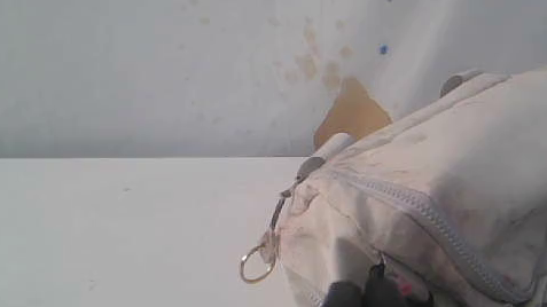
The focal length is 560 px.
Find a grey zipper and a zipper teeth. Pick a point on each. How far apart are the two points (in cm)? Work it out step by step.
Grey zipper: pixel (408, 201), depth ≈ 31.7 cm
Zipper teeth: pixel (500, 292), depth ≈ 33.8 cm
Gap in the image plane ≈ 8.0 cm
Depth gap = 33.8 − 31.7 = 2.1 cm
Distance = √(gap in the image plane² + depth gap²) = √(8.0² + 2.1²) = 8.3 cm
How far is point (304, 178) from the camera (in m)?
0.383
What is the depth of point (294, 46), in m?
0.742
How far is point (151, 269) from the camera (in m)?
0.517
